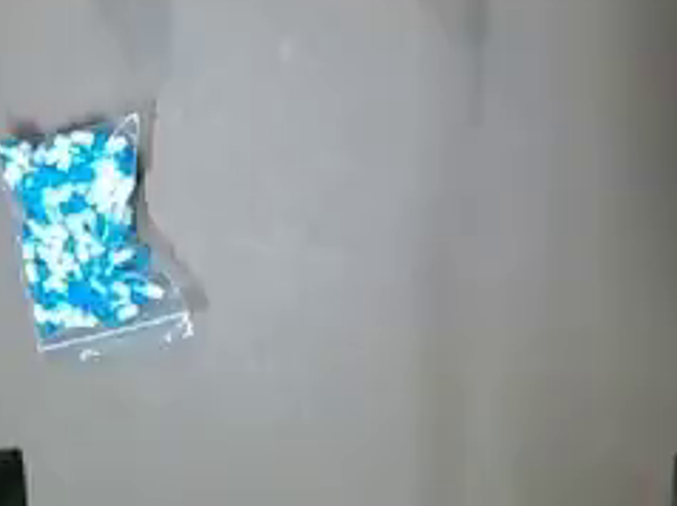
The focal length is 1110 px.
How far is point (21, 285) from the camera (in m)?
0.64
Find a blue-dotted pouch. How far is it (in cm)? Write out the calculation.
Location: (98, 285)
Endpoints: (66, 132), (115, 336)
Size in pixels = √((115 - 66)² + (336 - 132)²) = 210 px
Actual size ≈ 12.5 cm
Distance = focal length × actual size / size in pixels = 1110 × 12.5 / 210 = 66.1 cm
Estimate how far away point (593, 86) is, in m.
0.61
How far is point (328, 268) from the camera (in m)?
0.63
